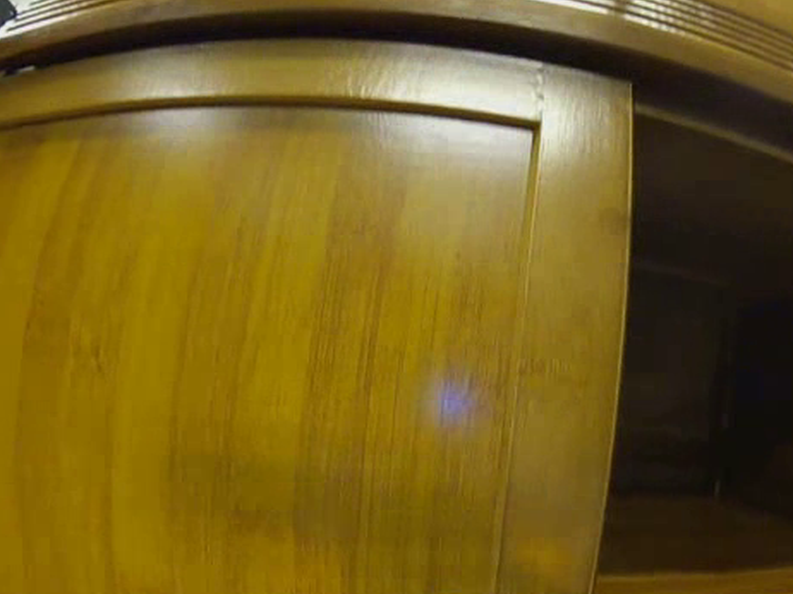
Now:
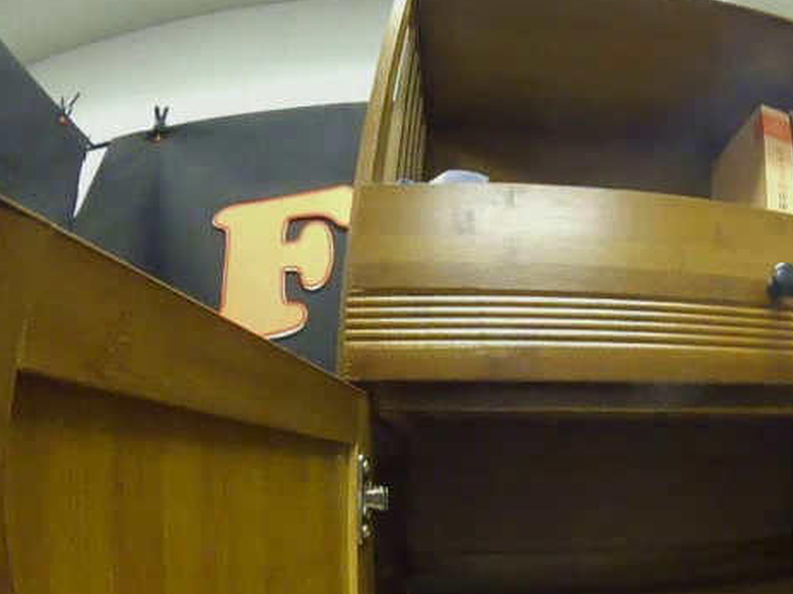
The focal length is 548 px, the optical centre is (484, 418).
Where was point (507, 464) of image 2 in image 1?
hidden
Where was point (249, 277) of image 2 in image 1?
hidden
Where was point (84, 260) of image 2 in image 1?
moved
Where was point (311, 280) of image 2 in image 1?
hidden
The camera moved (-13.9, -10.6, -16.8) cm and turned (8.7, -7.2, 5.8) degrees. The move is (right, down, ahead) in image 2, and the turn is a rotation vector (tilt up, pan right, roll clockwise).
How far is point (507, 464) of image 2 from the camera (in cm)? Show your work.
In image 1: hidden, so can't triangulate
Depth by eye ≈ 66.1 cm
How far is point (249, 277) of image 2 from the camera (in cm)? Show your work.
In image 1: hidden, so can't triangulate
Depth by eye ≈ 85.5 cm
